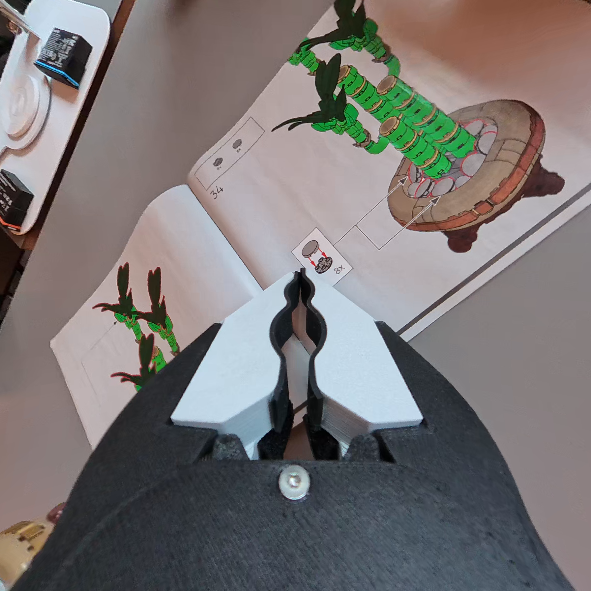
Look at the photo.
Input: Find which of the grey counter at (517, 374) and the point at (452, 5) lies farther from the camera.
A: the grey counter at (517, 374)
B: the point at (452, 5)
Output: B
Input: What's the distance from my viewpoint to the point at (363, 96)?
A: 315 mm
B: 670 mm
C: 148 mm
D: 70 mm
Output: C
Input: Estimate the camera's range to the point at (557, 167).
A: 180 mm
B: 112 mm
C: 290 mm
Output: B
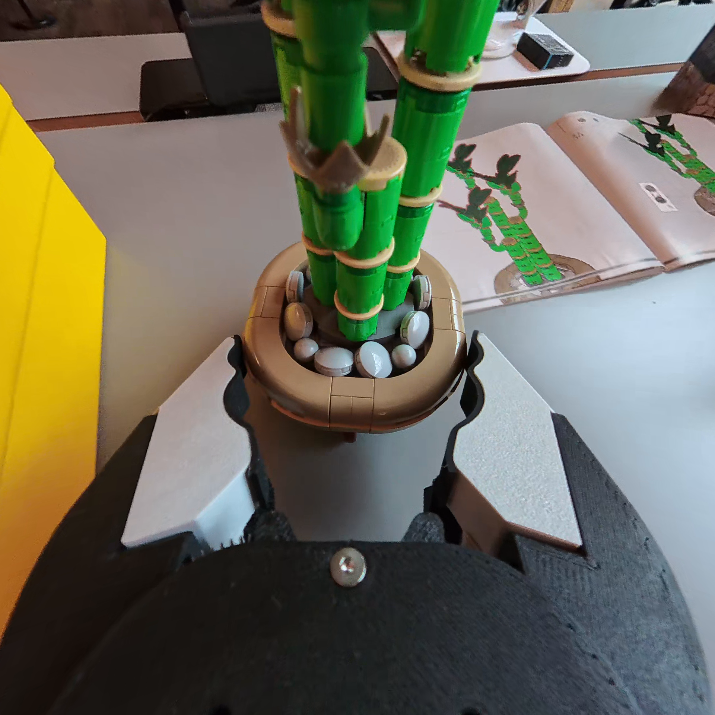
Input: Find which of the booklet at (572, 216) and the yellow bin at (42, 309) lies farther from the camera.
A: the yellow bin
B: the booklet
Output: B
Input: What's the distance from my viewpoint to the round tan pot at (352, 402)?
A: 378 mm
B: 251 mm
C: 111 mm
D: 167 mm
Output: C
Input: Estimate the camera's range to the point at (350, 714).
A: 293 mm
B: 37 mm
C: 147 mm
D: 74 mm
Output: B
